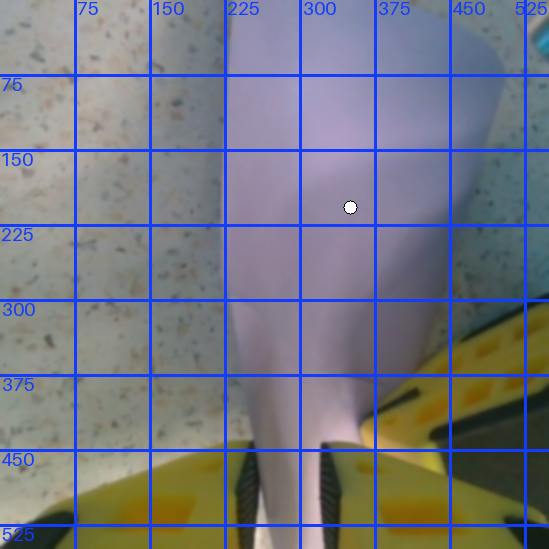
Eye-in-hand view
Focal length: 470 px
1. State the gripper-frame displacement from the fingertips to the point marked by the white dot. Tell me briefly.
Estimate: 1.7cm to the right, 3.2cm up and 6.7cm forward.
